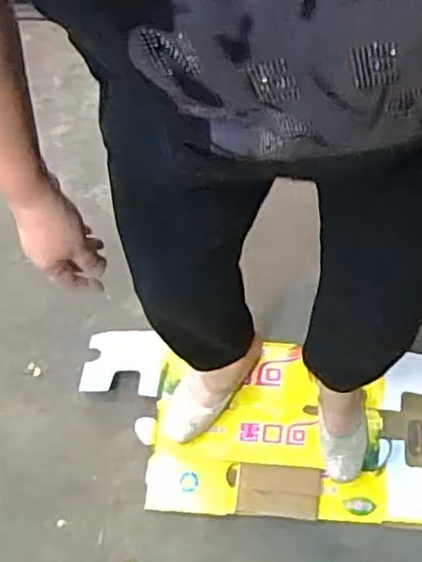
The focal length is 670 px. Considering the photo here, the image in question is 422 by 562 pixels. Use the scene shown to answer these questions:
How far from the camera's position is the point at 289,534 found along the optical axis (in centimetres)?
118.6

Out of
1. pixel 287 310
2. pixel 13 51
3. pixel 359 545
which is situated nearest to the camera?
pixel 13 51

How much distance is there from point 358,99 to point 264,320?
1.00 metres

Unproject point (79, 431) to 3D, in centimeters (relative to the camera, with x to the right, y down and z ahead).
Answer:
(-25.3, 29.3, 133.2)

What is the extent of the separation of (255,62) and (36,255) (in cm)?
38.5

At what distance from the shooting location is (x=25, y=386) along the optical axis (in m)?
1.38

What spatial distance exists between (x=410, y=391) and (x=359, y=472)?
0.18 metres

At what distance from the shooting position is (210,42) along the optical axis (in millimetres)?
289

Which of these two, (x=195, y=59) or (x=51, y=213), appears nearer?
(x=195, y=59)

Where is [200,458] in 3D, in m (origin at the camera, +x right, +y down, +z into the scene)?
(-0.017, 0.326, 1.237)

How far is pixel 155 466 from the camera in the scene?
1.23 metres

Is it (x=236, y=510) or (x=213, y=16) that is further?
(x=236, y=510)

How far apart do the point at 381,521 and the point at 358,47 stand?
1.07m

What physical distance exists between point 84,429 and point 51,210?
82.6cm

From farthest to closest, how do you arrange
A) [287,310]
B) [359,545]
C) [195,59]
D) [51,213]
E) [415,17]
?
[287,310]
[359,545]
[51,213]
[195,59]
[415,17]

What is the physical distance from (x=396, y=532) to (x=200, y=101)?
1045mm

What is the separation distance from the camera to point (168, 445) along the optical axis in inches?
48.92

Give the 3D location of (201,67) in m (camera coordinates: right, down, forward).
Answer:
(-0.004, -0.097, 0.306)

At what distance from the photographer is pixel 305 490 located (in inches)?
47.57

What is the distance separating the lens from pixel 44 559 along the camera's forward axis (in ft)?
4.03

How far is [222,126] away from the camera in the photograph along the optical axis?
411 millimetres

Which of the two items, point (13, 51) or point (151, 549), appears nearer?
point (13, 51)

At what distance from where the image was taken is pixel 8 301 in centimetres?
143.3
